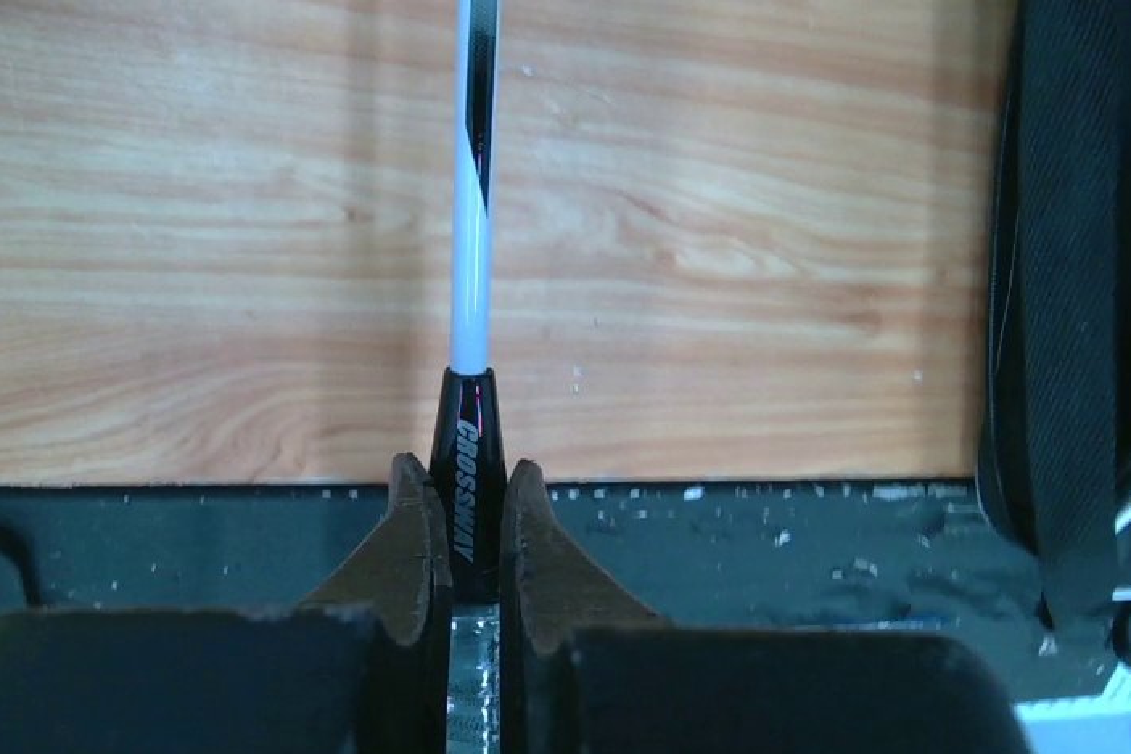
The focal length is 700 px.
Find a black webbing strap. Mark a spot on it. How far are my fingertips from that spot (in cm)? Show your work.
Where the fingertips would meet: pixel (479, 474), depth ≈ 14.9 cm
Black webbing strap: pixel (1072, 52), depth ≈ 18.5 cm
Forward = object depth - fingertip depth = 18.5 - 14.9 = 3.6 cm
Right of the fingertips ≈ 15.9 cm
Down from the fingertips ≈ -10.9 cm
Straight-line distance = sqrt(forward^2 + right^2 + down^2) = sqrt(3.6^2 + 15.9^2 + (-10.9)^2) = 19.6 cm
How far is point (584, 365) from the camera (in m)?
0.207
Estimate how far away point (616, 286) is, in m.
0.198
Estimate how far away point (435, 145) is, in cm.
17.3
